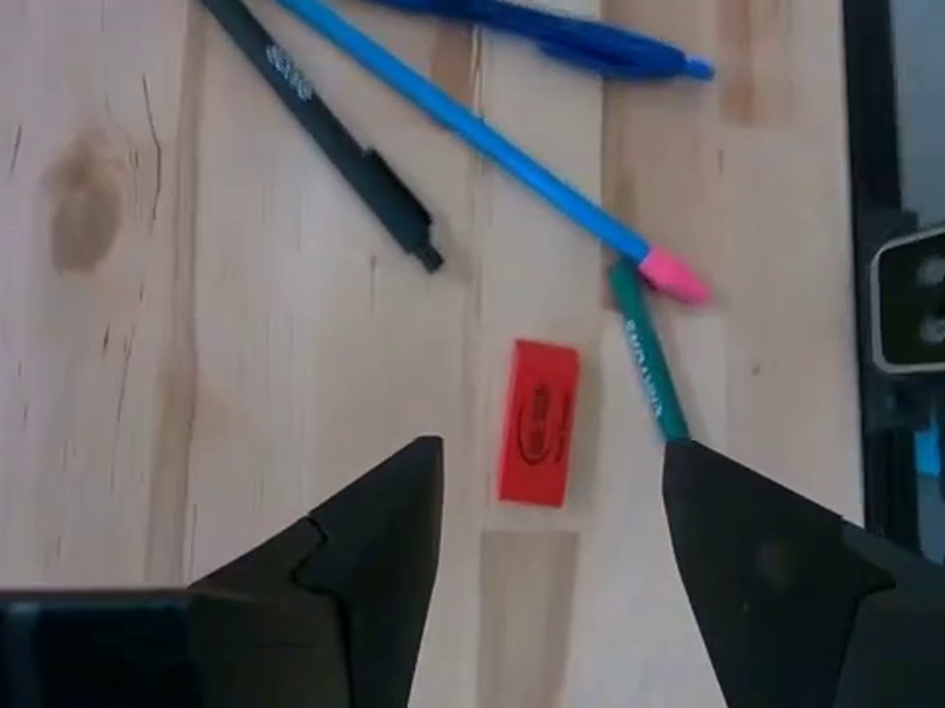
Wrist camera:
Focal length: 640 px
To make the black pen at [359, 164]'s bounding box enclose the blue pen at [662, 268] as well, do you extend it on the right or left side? Right
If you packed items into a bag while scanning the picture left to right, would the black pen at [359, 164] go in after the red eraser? No
